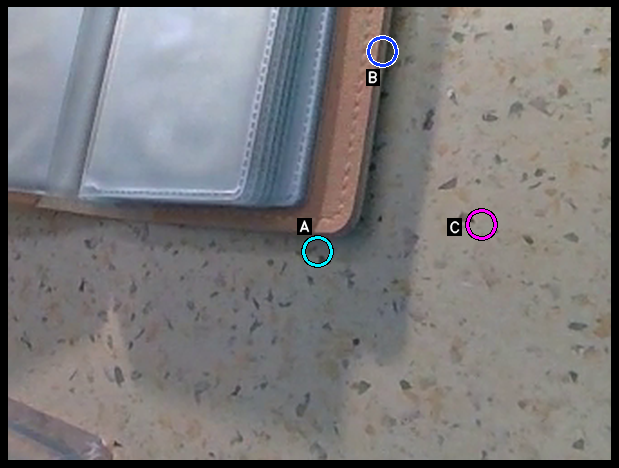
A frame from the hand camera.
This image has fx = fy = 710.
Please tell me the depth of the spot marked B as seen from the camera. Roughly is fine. The spot marked B lies at roughly 145 mm from the camera.
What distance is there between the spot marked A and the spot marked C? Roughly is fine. The actual distance between the spot marked A and the spot marked C is close to 35 mm.
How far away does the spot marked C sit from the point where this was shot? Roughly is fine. The distance between the lens and the spot marked C is 133 mm.
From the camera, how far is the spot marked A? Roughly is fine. The spot marked A sits 150 mm from the camera.
